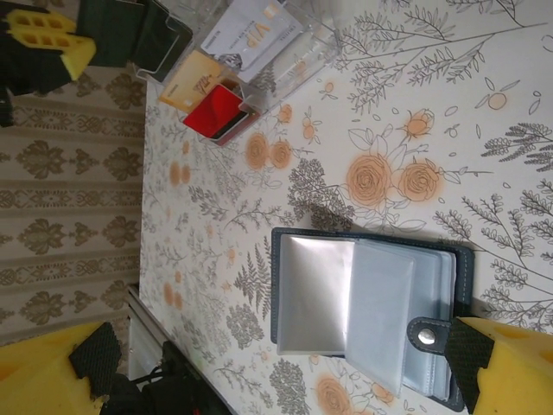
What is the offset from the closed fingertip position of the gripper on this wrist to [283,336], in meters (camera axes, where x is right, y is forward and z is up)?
(0.003, 0.182, -0.070)

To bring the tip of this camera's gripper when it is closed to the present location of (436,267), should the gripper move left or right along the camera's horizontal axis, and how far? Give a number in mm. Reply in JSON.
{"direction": "right", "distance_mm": 98}

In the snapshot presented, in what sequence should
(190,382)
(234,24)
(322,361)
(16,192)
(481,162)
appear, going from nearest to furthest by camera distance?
1. (481,162)
2. (234,24)
3. (322,361)
4. (190,382)
5. (16,192)

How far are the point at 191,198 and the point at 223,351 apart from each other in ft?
0.701

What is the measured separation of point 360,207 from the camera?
26.7 centimetres

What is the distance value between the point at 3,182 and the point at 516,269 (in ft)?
2.340

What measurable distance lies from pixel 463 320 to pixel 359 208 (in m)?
0.183

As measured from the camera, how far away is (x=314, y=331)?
0.276 metres

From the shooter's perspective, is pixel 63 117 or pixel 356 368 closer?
pixel 356 368

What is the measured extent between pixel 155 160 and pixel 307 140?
372 millimetres

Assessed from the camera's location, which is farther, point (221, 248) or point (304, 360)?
point (221, 248)

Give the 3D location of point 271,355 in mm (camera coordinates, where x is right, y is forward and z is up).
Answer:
(-8, 360, -159)

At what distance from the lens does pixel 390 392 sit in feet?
0.756

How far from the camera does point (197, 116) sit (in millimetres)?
377

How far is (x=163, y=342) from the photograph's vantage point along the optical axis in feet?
1.870

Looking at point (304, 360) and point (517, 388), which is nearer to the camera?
point (517, 388)

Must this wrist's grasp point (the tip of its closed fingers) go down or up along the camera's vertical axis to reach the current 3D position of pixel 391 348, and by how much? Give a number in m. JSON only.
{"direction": "down", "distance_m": 0.064}

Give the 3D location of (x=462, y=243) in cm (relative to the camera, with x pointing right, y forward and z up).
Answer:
(11.5, 20.9, -2.3)

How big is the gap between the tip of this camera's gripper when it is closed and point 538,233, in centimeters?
16.5

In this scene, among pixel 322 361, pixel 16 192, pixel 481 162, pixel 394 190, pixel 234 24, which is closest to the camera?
pixel 481 162

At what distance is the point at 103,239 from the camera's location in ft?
2.245

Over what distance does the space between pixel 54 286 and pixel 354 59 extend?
0.679 meters

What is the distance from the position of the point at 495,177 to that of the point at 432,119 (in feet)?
0.178

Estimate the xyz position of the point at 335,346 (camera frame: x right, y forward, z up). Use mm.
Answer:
(46, 274, -113)

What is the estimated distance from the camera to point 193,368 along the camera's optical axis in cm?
50.0

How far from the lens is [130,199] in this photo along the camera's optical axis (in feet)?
2.309

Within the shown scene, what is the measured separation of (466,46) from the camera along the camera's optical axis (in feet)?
0.668
